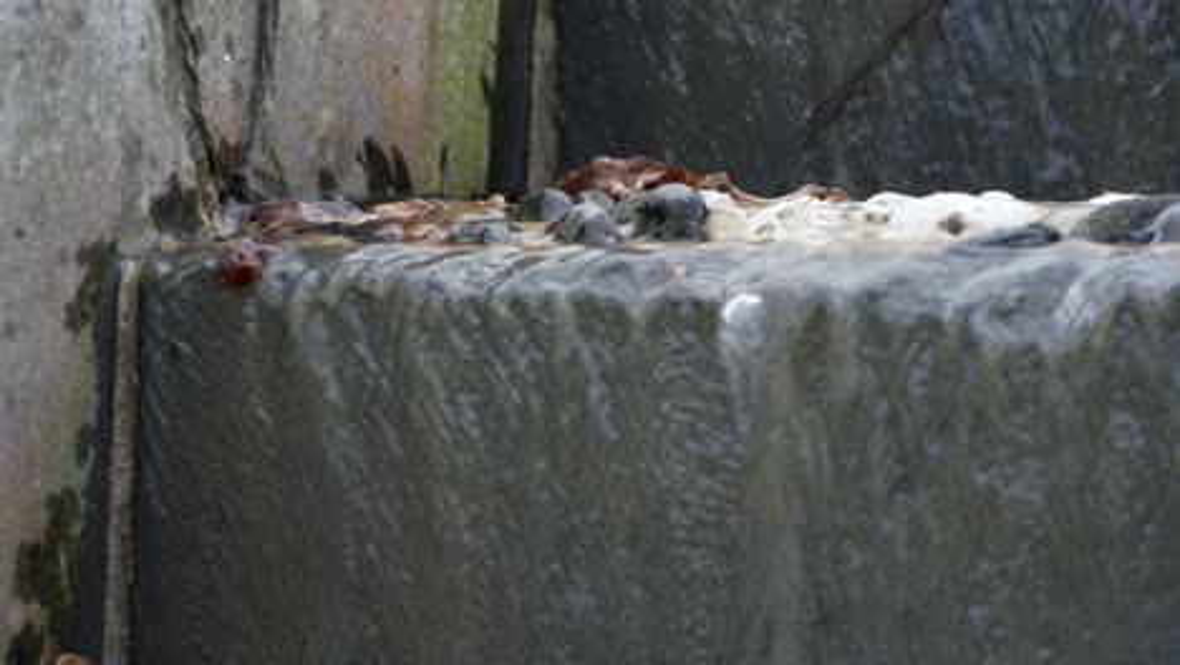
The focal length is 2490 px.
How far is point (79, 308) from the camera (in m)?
1.358
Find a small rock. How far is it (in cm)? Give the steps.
Location: (1017, 238)
Edges: (961, 243), (1060, 233)
Size in the image = √((1060 - 961)² + (243 - 233)²) = 100 px
Real size ≈ 4.6 cm
Depth = focal length · real size / size in the image = 2490 · 4.6 / 100 = 114.5 cm
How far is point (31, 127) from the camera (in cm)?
131.2
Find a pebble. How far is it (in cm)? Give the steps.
Location: (664, 212)
Edges: (616, 215), (707, 212)
Size in the image = √((707 - 616)² + (215 - 212)²) = 91 px
Real size ≈ 5.1 cm
Depth = focal length · real size / size in the image = 2490 · 5.1 / 91 = 139.5 cm
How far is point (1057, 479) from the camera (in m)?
1.084
